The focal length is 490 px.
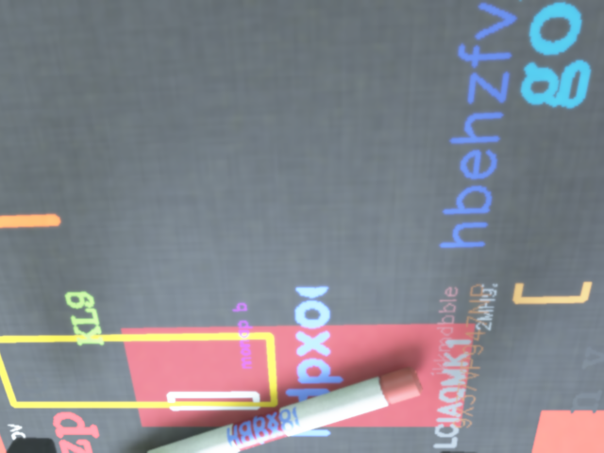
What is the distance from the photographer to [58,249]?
115 millimetres

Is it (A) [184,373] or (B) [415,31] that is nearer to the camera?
(B) [415,31]

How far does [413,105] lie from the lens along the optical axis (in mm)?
103

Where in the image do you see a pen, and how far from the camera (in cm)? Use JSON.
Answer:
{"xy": [303, 414], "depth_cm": 13.0}

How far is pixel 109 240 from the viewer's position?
0.115m

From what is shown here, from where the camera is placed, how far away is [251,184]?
10.9cm

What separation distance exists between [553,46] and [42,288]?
4.97 inches

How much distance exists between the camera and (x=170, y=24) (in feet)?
0.312

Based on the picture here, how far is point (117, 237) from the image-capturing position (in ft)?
0.375

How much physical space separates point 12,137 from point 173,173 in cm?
3.6

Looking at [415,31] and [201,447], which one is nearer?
[415,31]

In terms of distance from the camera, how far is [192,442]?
0.447 ft

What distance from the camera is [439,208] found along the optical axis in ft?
0.368

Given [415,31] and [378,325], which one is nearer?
[415,31]

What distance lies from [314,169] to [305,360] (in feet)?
0.172

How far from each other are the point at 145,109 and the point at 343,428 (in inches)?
3.97

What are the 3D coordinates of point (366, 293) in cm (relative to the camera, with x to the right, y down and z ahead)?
(1.6, 1.6, 12.1)

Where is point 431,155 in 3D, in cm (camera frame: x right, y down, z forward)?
(2.8, -1.5, 10.7)
